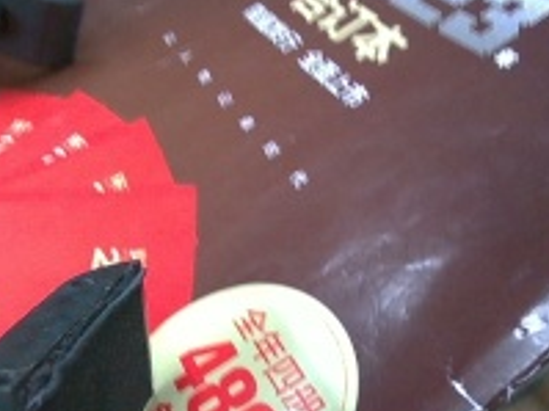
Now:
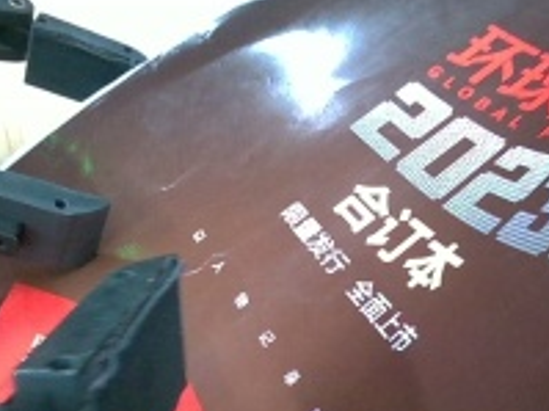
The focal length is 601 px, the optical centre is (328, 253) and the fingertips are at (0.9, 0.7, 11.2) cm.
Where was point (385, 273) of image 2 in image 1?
[334, 45]
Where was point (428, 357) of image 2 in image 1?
[376, 108]
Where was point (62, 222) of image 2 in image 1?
[40, 9]
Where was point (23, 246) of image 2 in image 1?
[5, 33]
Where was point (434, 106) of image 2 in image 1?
out of view
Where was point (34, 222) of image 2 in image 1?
[14, 5]
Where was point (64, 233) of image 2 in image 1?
[42, 22]
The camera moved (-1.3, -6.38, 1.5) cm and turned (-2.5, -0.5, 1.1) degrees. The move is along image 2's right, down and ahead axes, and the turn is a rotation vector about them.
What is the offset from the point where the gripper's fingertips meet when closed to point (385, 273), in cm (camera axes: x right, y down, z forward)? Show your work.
Same point in image 1: (334, 45)
Lens distortion: small
Without the rotation = (334, 45) rotated by (2.5, 0.5, -1.1) degrees = (335, 15)
Parallax in y = 15 − 273 = -258 px
Pixels from centre = 15 − 253 = -238 px
Depth = (focal length × move down − pixels from centre × move ahead) ÷ parallax = (601 × (-6.38) − (-238) × 1.5) ÷ (-258) = (-3834.38 − (-357)) ÷ (-258) = -3477.38 ÷ (-258) = 13.5 cm
Right of the camera = (x − centre x) × depth ÷ focal length = (385 − 328) × 13.5 ÷ 601 = 1.3 cm
Down from the camera = (y − centre y) × depth ÷ focal length = (273 − 253) × 13.5 ÷ 601 = 0.4 cm
Offset = (right, down, depth) − fingertips = (1.3, 0.4, 13.5) − (0.9, 0.7, 11.2) = (0.4, -0.3, 2.3) cm
Would closing now pinch that exact spot? no
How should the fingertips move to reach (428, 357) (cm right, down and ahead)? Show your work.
Same point in image 1: (376, 108)
Lens distortion: small
Without the rotation = (376, 108) rotated by (2.5, 0.5, -1.1) degrees = (379, 79)
Parallax in y = 79 − 357 = -278 px
Pixels from centre = 79 − 253 = -174 px
Depth = (focal length × move down − pixels from centre × move ahead) ÷ parallax = (601 × (-6.38) − (-174) × 1.5) ÷ (-278) = (-3834.38 − (-261)) ÷ (-278) = -3573.38 ÷ (-278) = 12.9 cm
Right of the camera = (x − centre x) × depth ÷ focal length = (428 − 328) × 12.9 ÷ 601 = 2.1 cm
Down from the camera = (y − centre y) × depth ÷ focal length = (357 − 253) × 12.9 ÷ 601 = 2.2 cm
Offset = (right, down, depth) − fingertips = (2.1, 2.2, 12.9) − (0.9, 0.7, 11.2) = (1.2, 1.5, 1.7) cm
Would closing now pinch that exact spot? no
